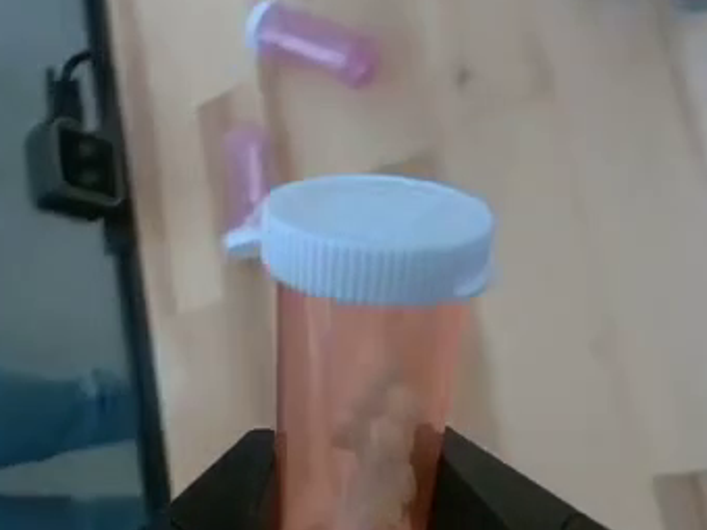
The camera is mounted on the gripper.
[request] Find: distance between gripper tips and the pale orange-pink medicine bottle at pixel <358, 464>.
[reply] Roughly 1.0in.
